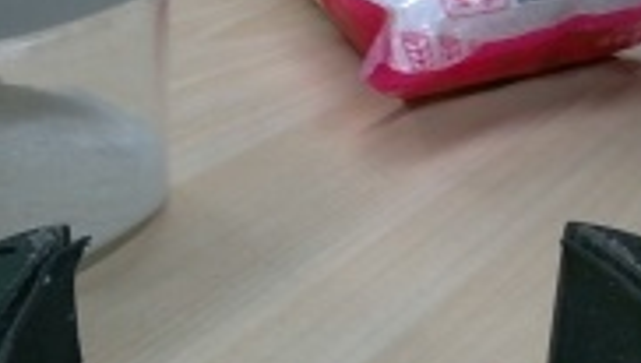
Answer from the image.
3D dist point x=19, y=29 to point x=198, y=107	127 mm
viewer distance to point x=160, y=114	196 mm
point x=568, y=304 z-depth	95 mm
point x=248, y=107 observed depth	275 mm
point x=248, y=107 ↔ point x=526, y=230 distance	105 mm
point x=198, y=107 depth value	271 mm
point x=353, y=103 z-depth	286 mm
farther item, point x=526, y=230 vs point x=19, y=29	Point x=526, y=230
